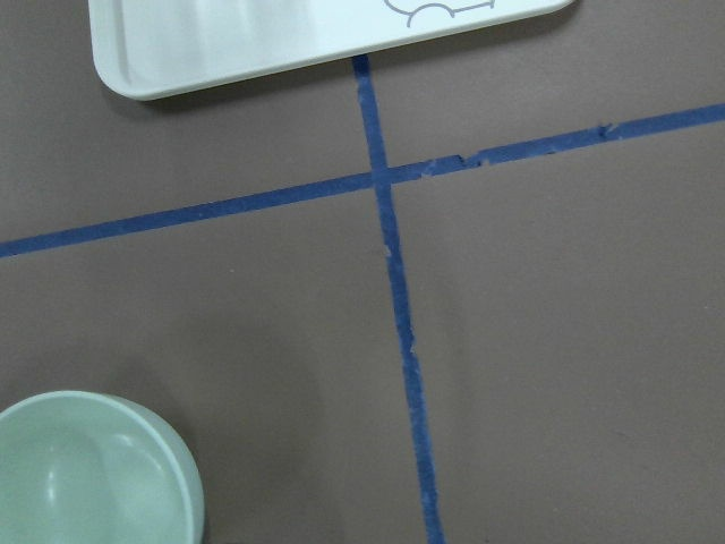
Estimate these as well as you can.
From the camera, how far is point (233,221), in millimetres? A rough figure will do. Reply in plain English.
Depth: 324 mm.
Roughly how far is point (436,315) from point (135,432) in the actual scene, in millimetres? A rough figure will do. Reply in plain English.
188 mm or so.
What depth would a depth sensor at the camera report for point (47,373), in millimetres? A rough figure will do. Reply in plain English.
Roughly 330 mm.
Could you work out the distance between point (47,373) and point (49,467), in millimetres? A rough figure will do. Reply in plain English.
Around 58 mm, point to point.
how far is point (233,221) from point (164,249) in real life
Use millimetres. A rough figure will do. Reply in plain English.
I'd say 48 mm.
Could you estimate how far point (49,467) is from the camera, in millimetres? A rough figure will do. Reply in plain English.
About 306 mm from the camera.
